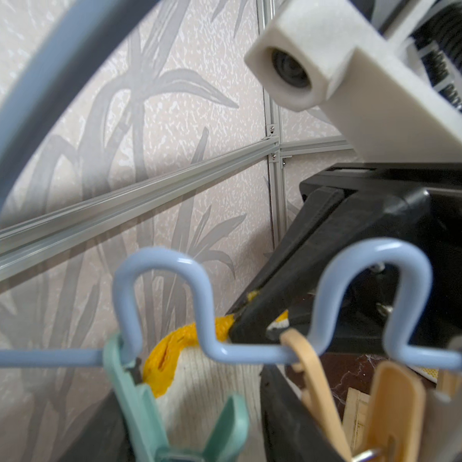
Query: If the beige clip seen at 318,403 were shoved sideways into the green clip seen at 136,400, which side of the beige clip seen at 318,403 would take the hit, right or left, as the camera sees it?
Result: left
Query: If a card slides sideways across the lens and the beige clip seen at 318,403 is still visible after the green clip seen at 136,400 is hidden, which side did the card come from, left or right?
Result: left
